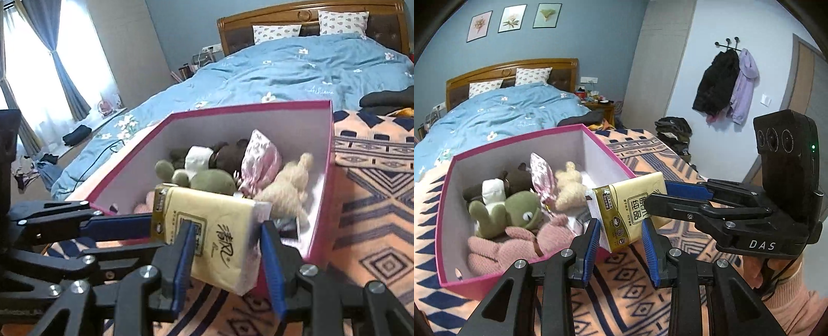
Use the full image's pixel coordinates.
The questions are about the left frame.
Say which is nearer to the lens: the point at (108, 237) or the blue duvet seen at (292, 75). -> The point at (108, 237)
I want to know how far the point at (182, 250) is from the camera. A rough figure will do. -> Approximately 0.09 m
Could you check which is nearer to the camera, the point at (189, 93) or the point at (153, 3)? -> The point at (189, 93)
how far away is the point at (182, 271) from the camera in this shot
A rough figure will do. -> Approximately 0.08 m
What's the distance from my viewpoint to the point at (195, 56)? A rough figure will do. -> Approximately 2.46 m
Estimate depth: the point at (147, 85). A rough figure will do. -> Approximately 2.60 m
